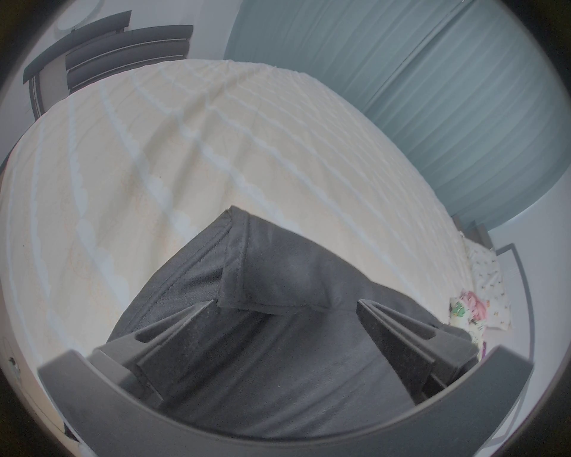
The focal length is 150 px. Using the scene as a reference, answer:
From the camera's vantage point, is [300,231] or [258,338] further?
[300,231]

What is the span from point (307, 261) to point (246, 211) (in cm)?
7.5

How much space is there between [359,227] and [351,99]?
133.0 cm

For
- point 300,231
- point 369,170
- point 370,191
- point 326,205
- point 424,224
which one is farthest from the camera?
point 424,224

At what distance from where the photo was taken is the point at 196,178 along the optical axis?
139mm

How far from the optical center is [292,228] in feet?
0.531

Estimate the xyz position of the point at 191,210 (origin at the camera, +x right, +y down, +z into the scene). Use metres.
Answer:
(-0.083, -0.016, 0.125)

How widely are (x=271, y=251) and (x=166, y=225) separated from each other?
0.306ft

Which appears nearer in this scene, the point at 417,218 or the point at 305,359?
the point at 305,359

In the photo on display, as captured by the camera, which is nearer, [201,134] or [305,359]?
[305,359]

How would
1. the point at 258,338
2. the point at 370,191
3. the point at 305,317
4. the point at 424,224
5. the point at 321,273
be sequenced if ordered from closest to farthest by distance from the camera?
the point at 258,338, the point at 305,317, the point at 321,273, the point at 370,191, the point at 424,224

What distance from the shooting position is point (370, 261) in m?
0.193

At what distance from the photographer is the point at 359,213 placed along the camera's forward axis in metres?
0.228

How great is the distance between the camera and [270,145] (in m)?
0.209

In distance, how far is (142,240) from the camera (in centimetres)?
9.7

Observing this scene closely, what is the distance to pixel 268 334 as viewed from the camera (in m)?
0.105

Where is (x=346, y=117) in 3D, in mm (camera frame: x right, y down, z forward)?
(238, -434, 499)

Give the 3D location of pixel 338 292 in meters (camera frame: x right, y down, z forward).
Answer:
(0.054, 0.065, 0.145)

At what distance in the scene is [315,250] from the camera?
0.147m

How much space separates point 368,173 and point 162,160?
375 mm

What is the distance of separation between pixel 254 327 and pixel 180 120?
0.258 meters

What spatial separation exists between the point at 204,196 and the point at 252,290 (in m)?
0.096

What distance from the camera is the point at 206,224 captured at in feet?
0.410
